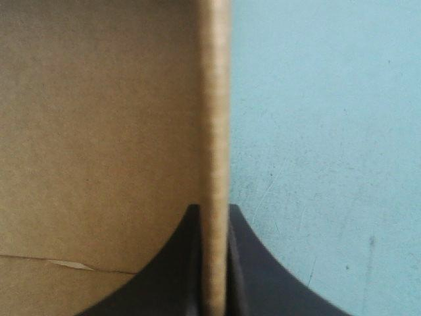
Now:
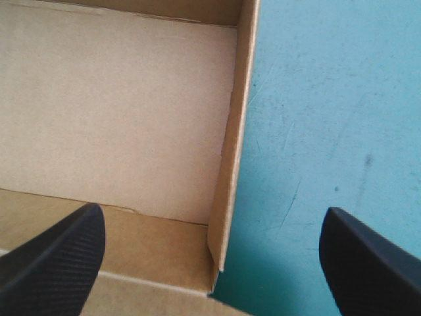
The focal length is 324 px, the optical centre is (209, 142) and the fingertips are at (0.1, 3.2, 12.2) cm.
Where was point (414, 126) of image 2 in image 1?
[406, 212]
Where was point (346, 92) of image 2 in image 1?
[348, 182]
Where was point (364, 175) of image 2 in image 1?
[370, 255]
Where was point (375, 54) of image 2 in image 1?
[368, 151]
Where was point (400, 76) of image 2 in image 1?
[390, 170]
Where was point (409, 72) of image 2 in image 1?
[397, 167]
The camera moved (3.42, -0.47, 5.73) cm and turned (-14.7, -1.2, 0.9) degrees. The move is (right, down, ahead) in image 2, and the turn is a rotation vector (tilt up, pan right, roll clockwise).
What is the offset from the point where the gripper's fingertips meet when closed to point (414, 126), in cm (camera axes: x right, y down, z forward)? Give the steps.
Match in image 1: (406, 212)
Lens distortion: small
Without the rotation = (406, 212) rotated by (14.7, 1.2, -0.9) degrees = (412, 125)
Parallax in x = 412 − 414 = -2 px, too small to triangulate
Estimated depth ≈ 28.5 cm
Right of the camera ≈ 17.8 cm
Down from the camera ≈ -1.4 cm
From the fingertips = (right, down, depth) − fingertips = (17.8, -1.4, 28.5) − (0.1, 3.2, 12.2) = (17.7, -4.6, 16.3) cm
Is that point where the fingertips would close? no
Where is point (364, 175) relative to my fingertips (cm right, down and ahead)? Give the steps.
Match in image 1: (370, 255)
Lens distortion: small
Without the rotation = (370, 255) rotated by (14.7, 1.2, -0.9) degrees = (371, 166)
Parallax in y = 166 − 175 = -9 px, too small to triangulate
Estimated depth ≈ 28.4 cm
Right of the camera ≈ 13.4 cm
Down from the camera ≈ 2.8 cm
From the fingertips = (right, down, depth) − fingertips = (13.4, 2.8, 28.4) − (0.1, 3.2, 12.2) = (13.3, -0.4, 16.2) cm
Is that point where the fingertips would close? no
